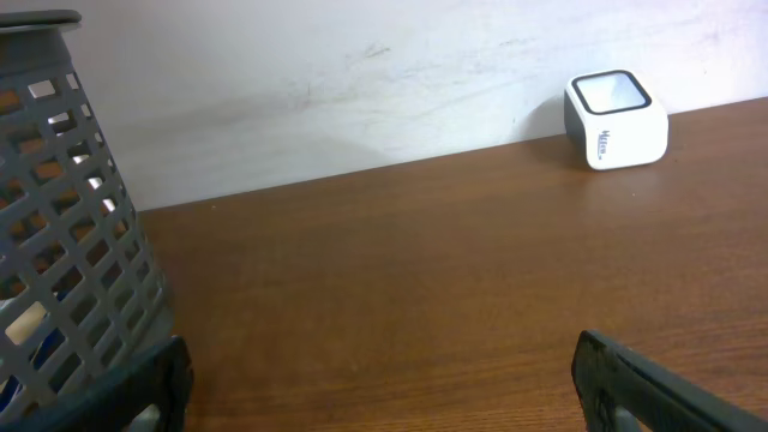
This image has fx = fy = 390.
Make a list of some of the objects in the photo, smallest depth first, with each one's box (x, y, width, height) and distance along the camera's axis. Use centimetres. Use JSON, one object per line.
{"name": "gray plastic basket", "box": [0, 11, 169, 411], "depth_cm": 27.7}
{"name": "white cube device", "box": [564, 70, 104, 100], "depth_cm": 45.4}

